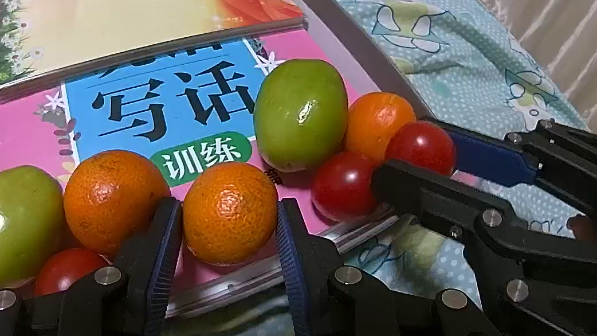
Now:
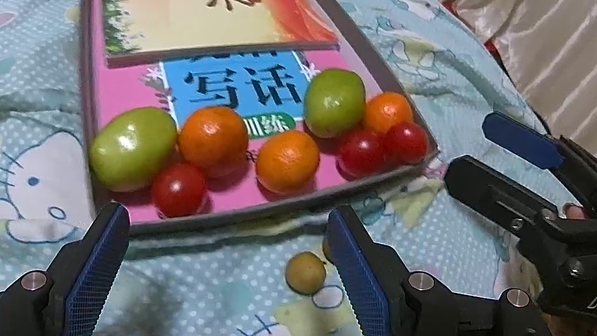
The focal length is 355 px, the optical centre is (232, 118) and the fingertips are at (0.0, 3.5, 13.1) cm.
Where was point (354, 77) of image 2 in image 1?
[327, 70]
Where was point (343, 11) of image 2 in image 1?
out of view
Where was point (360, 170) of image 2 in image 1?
[345, 212]
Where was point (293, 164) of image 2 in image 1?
[236, 220]
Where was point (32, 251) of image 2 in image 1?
out of view
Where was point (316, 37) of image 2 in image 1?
[274, 16]
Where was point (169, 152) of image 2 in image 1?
[54, 229]
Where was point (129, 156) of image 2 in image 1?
out of view
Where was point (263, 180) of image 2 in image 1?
[195, 249]
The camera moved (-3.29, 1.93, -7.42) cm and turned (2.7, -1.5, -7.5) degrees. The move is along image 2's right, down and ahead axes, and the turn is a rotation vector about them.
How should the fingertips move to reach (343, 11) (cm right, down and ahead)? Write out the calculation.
Match in image 1: out of view, so can't triangulate
Depth ≈ 31.0 cm
Right of the camera ≈ 10.4 cm
Down from the camera ≈ -10.0 cm
From the fingertips = (right, down, depth) - fingertips = (10.4, -10.0, 31.0) - (0.0, 3.5, 13.1) = (10.4, -13.5, 17.9) cm
Between the fingers? no
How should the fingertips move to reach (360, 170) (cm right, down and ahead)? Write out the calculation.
Match in image 1: (345, 212)
Lens distortion: small
With the camera's turn undone = (345, 212) rotated by (-2.7, 1.5, 7.5) degrees = (342, 246)
Shift in y = 246 - 170 = 76 px
Pixels from centre = 246 - 118 = 128 px
Depth = (focal length · move down - pixels from centre · move ahead) / shift = (355 · 1.93 - 128 · (-7.42)) / 76 = (685.15 - (-949.76)) / 76 = 1634.91 / 76 = 21.5 cm
Right of the camera ≈ 8.2 cm
Down from the camera ≈ 3.3 cm
From the fingertips = (right, down, depth) - fingertips = (8.2, 3.3, 21.5) - (0.0, 3.5, 13.1) = (8.2, -0.2, 8.4) cm
Between the fingers? no
